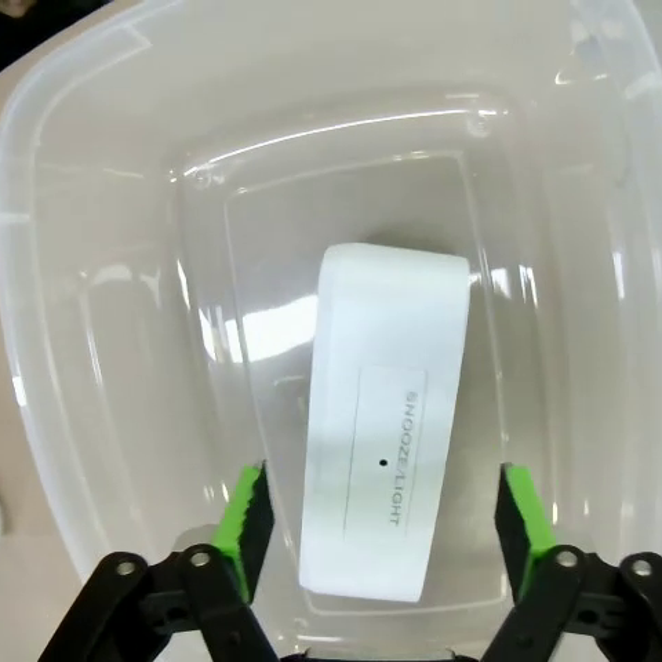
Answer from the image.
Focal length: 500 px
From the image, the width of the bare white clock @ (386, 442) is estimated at 2 inches.
